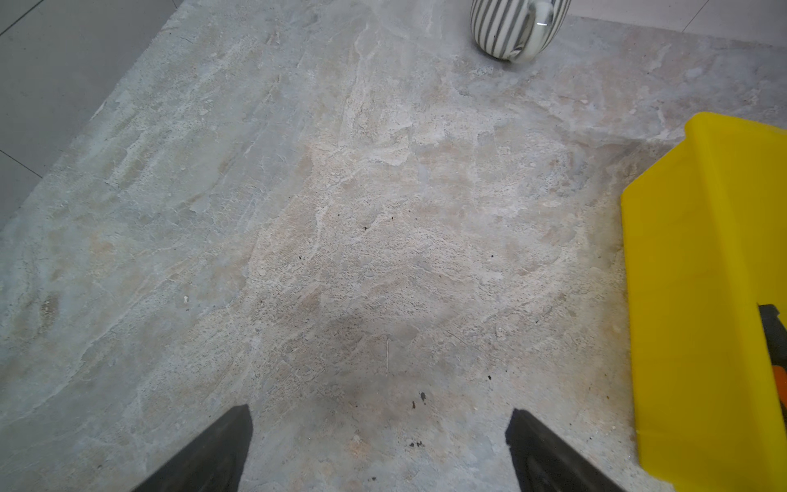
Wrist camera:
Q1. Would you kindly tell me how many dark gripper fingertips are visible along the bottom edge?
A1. There are two dark gripper fingertips along the bottom edge.

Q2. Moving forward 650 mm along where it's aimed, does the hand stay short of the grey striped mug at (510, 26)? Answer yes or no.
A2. no

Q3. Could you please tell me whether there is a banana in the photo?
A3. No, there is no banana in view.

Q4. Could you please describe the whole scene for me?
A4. The camera looks down at a mottled grey and beige stone-like surface scattered with a few small dark specks. A yellow container stands at the right edge, partly out of view, and a striped mug is at the top edge. Two dark gripper fingertips reach in from the bottom.

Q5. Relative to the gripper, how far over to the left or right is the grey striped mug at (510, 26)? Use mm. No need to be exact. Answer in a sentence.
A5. It comes to 135 mm to the right.

